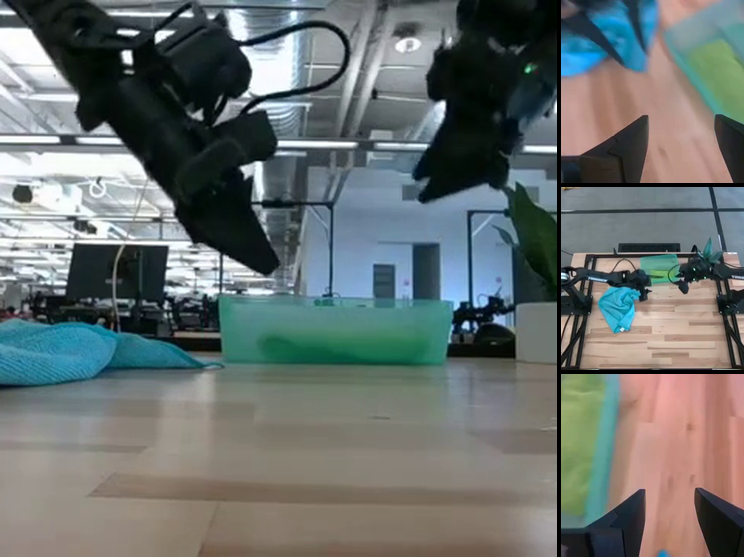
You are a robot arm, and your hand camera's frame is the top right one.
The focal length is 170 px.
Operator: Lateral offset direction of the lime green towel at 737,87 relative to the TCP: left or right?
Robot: right
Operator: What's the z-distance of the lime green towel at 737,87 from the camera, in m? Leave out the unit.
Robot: 0.244
